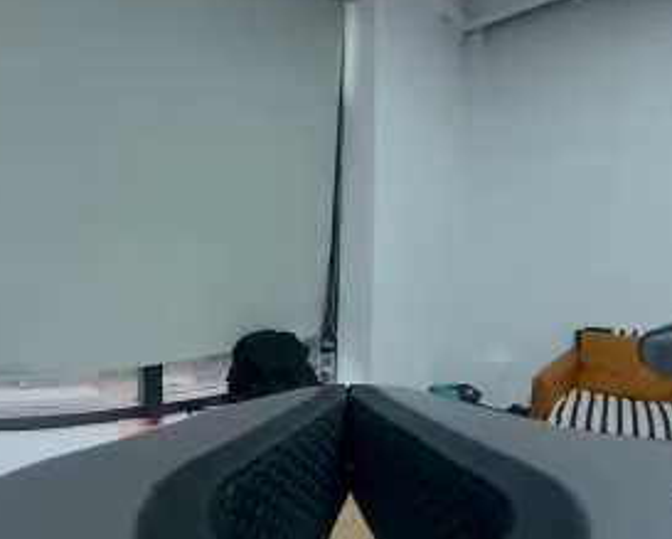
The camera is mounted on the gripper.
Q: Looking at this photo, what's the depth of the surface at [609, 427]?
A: 1.269 meters
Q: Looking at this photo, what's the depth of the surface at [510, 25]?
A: 2.071 meters
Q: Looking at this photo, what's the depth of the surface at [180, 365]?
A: 1.494 meters
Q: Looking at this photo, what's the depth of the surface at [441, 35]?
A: 2.086 meters
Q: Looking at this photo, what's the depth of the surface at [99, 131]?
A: 1.093 meters
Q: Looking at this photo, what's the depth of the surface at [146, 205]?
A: 1.239 meters
